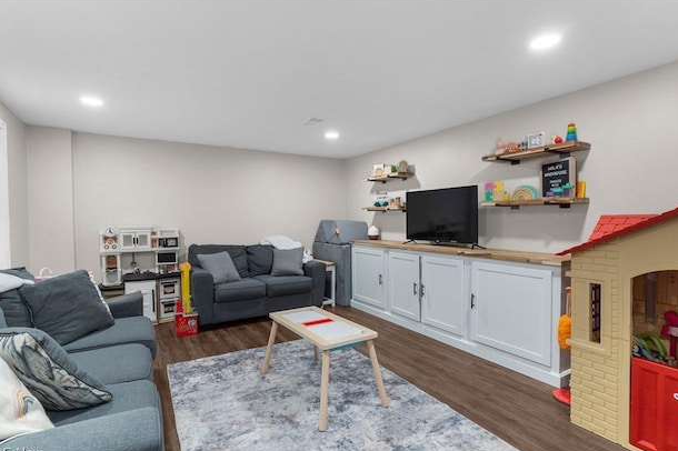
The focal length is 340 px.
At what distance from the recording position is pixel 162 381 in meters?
2.74

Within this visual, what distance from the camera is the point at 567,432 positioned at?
2087mm

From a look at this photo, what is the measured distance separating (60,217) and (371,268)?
3.79m

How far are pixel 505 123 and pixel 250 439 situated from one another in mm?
3497

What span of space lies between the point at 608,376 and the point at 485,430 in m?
0.81

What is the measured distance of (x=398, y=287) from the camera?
13.8 feet

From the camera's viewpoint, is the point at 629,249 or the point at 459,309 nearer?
the point at 629,249

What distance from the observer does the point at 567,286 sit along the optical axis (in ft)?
8.86

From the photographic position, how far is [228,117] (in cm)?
363

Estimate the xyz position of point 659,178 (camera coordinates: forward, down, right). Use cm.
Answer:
(246, -33, 227)

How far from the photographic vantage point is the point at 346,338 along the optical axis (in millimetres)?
2324

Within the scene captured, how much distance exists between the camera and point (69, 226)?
4.02 meters

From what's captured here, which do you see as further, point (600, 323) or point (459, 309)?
point (459, 309)

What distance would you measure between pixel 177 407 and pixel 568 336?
278cm

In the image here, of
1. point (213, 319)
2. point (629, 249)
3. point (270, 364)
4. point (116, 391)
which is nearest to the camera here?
point (116, 391)

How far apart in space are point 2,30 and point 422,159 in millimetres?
3940

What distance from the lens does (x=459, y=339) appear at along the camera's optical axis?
343 centimetres

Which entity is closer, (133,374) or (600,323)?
(133,374)

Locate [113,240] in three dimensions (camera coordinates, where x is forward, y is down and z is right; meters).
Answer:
(4.25, 0.19, -2.79)

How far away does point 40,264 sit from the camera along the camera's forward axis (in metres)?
3.90

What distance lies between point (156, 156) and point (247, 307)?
2.39 m

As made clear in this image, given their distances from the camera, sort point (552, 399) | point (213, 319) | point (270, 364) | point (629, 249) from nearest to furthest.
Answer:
point (629, 249) < point (552, 399) < point (270, 364) < point (213, 319)

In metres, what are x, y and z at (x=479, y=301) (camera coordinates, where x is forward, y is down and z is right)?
(3.23, 0.71, 1.32)
